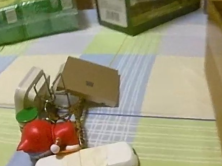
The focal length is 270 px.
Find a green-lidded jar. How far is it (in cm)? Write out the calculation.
Pixel: (27, 116)
Opposite edges: (15, 118), (38, 111)
Size in the image = √((38 − 15)² + (118 − 111)²) = 24 px
Physical size ≈ 3.1 cm
Depth = focal length × physical size ÷ size in the image = 270 × 3.1 ÷ 24 = 34.9 cm
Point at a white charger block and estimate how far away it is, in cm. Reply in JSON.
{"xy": [27, 87], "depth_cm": 34.1}
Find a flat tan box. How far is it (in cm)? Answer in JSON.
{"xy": [91, 82], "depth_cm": 39.2}
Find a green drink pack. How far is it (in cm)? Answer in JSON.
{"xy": [23, 14], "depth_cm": 56.9}
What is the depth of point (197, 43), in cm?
50.7
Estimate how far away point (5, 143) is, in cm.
34.7
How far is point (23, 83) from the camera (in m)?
0.345
